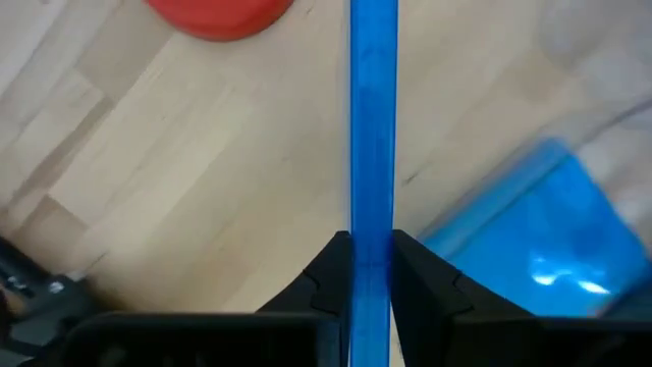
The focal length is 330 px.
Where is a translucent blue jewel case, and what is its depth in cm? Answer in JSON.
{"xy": [372, 121], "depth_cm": 11.5}
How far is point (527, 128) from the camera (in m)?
0.314
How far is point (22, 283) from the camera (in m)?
0.273
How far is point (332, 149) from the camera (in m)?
0.303
